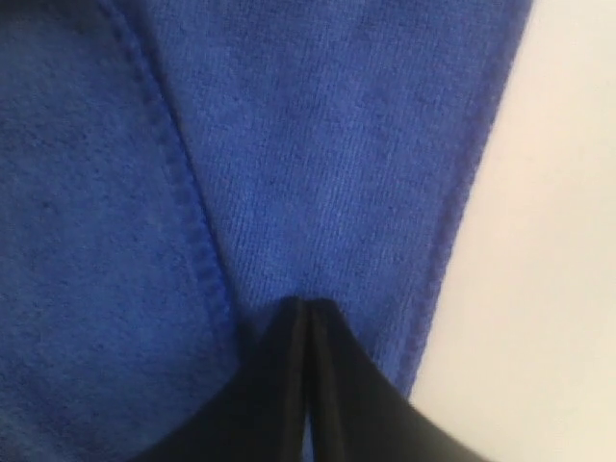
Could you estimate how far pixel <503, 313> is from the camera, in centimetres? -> 11.8
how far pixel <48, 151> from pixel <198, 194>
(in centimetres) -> 3.5
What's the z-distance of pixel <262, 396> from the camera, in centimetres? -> 7.5
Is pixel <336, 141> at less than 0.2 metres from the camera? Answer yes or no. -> Yes.
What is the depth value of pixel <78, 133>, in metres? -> 0.108
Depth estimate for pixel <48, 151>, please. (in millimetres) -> 109
